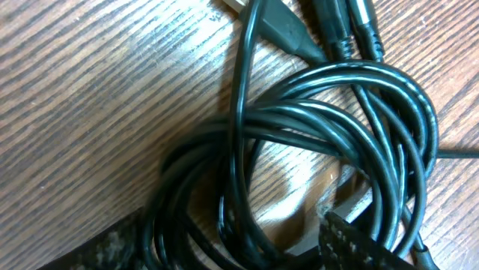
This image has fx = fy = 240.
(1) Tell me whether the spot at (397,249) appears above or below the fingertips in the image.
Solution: below
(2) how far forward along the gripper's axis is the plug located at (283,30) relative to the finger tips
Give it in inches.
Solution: about 1.0 in
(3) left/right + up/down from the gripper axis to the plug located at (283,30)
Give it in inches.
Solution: right 0.6 in, up 2.7 in
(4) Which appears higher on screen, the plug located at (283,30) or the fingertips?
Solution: the plug located at (283,30)
